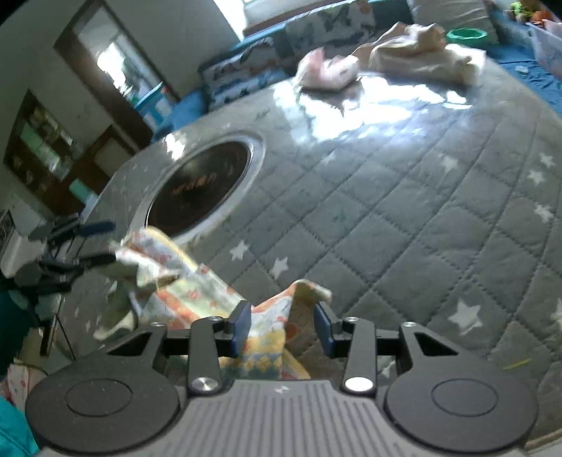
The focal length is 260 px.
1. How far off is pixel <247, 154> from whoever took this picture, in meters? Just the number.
0.415
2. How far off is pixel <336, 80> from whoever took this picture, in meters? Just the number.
0.409
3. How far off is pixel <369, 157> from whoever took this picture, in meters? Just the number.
0.281
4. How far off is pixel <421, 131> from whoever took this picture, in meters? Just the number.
0.270
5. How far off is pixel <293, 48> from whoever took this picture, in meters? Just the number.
1.507
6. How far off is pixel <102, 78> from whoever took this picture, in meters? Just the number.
1.963
